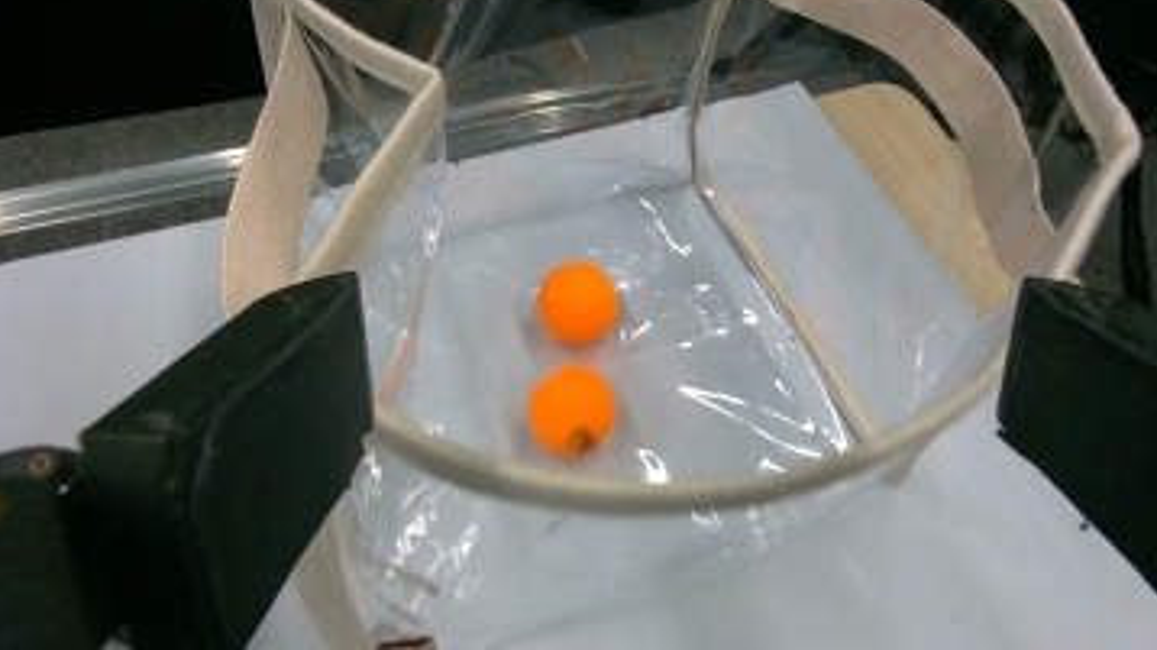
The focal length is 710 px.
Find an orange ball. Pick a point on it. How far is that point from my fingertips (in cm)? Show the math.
Where the fingertips would meet: pixel (681, 301), depth ≈ 11.2 cm
Orange ball: pixel (573, 402), depth ≈ 30.7 cm
Forward = object depth − fingertip depth = 30.7 − 11.2 = 19.5 cm
Right of the fingertips ≈ -3.2 cm
Down from the fingertips ≈ 5.6 cm
Total distance = √(forward² + right² + down²) = √(19.5² + (-3.2)² + 5.6²) = 20.5 cm
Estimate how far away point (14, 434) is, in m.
0.312
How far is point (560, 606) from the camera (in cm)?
29.0
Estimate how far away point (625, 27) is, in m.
0.333
